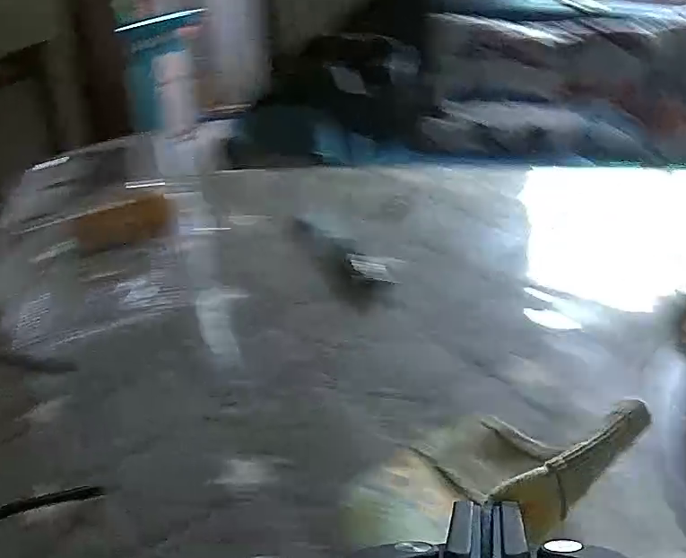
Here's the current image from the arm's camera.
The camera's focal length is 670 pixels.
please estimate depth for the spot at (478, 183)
20.1 inches

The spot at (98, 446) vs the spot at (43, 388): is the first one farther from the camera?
no

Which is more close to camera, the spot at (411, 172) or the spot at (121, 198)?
the spot at (121, 198)

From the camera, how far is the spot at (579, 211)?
17.6 inches

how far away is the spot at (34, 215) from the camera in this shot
13.7 inches

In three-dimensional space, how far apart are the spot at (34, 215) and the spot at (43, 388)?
3.8 inches

